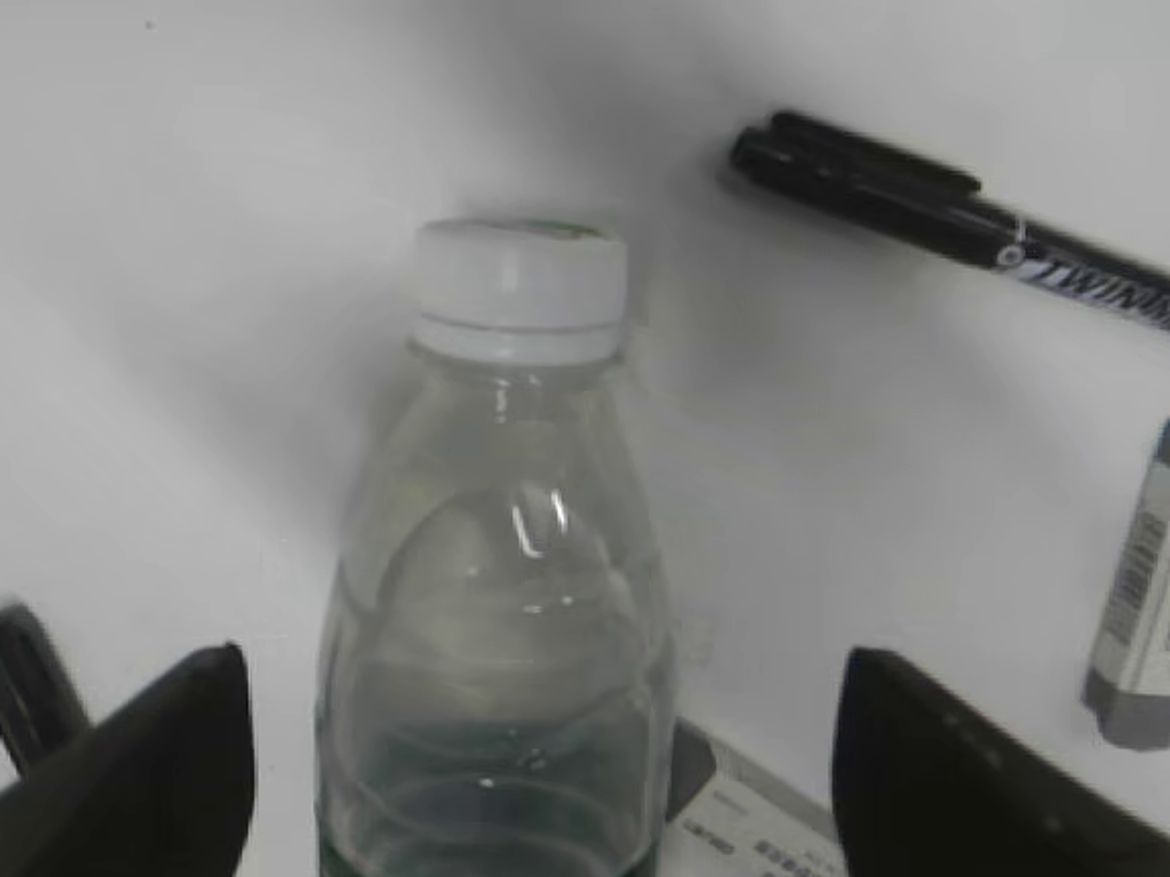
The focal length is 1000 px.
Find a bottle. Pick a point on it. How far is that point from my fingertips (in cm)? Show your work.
Where the fingertips would meet: at (538, 718), depth ≈ 12.0 cm
Bottle: at (430, 839), depth ≈ 16.2 cm
Forward = object depth - fingertip depth = 16.2 - 12.0 = 4.2 cm
Right of the fingertips ≈ -1.7 cm
Down from the fingertips ≈ 3.0 cm
Total distance = √(forward² + right² + down²) = √(4.2² + (-1.7)² + 3.0²) = 5.4 cm
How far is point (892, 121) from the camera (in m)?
0.176
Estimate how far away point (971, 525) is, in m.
0.200
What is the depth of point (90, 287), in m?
0.179
